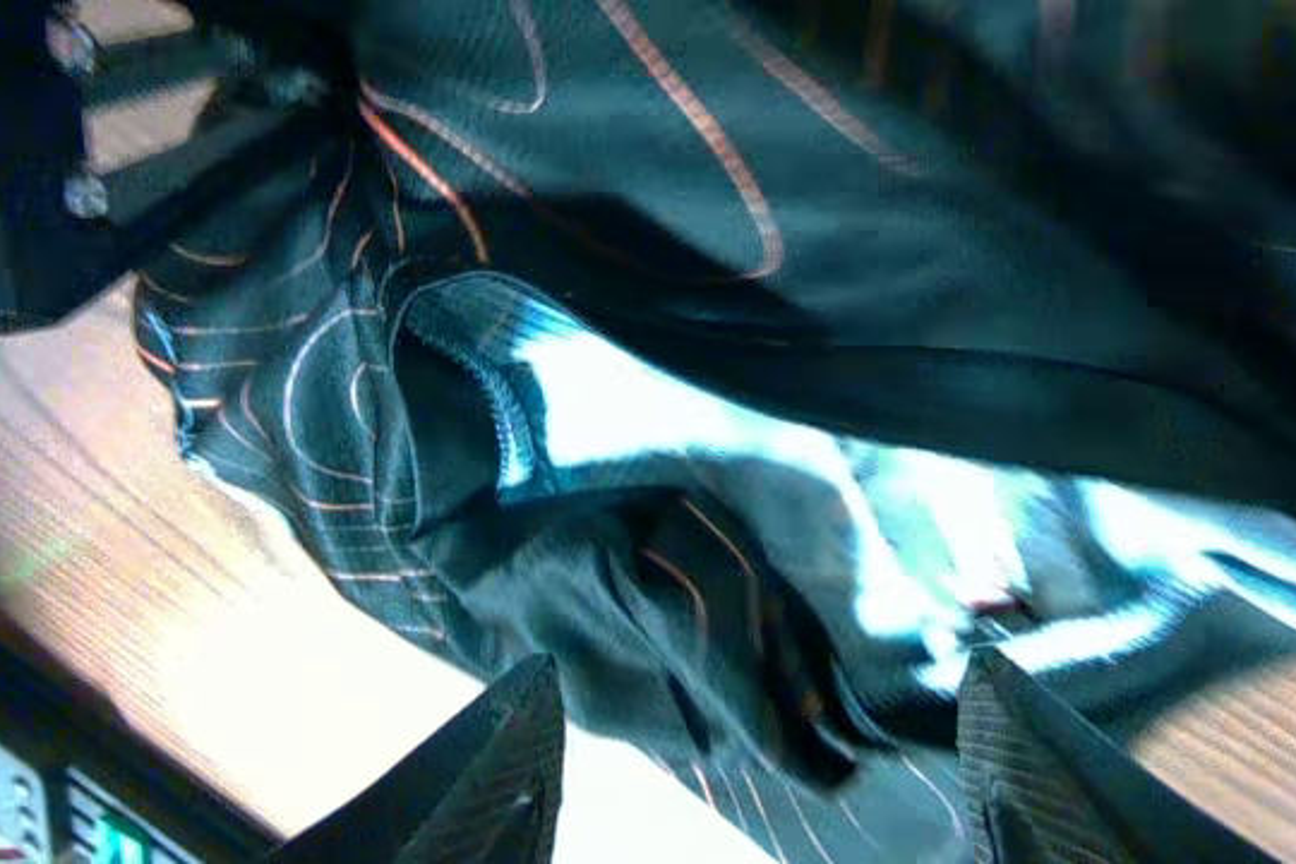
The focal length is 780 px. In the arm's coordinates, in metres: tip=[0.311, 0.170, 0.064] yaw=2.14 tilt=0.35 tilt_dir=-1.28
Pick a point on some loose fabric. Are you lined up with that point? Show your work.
Loose fabric: pixel (718, 483)
Where the gripper would land: (871, 497)
Error right in the image ≈ -0.032 m
Error up in the image ≈ -0.001 m
Image right, in the arm's axes = (cos(yaw), sin(yaw)) = (cos(2.14), sin(2.14)) = (-0.539, 0.842)
Image up, in the arm's axes = (-sin(yaw), cos(yaw)) = (-0.842, -0.539)
Move = error right · image right + error up · image up = -0.032 · (-0.539, 0.842) + (-0.001) · (-0.842, -0.539) = (0.018, -0.026) m
New position = tip + move = (0.311, 0.170) + (0.018, -0.026) = (0.329, 0.144) m
Distance to move = √(0.018² + (-0.026)²) = 0.032 m
Lined up (within 0.02 m)? 0.032 ≥ 0.02, so no
